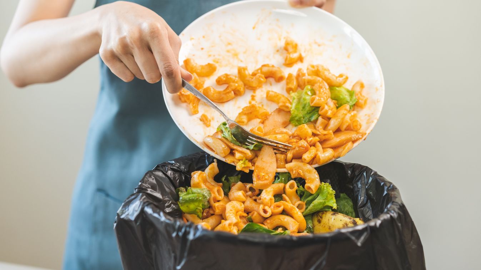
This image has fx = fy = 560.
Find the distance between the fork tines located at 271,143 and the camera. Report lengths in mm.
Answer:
657 millimeters.
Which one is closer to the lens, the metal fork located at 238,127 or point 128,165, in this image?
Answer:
The metal fork located at 238,127.
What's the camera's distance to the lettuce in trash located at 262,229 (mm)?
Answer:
571 millimeters.
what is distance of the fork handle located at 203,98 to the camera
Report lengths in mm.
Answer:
644 millimeters.
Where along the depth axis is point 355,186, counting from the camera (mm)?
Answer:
666 millimeters.
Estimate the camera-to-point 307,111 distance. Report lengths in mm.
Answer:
706 millimeters.
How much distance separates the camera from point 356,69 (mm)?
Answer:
734 millimeters.
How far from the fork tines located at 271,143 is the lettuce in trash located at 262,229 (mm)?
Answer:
123 millimeters.
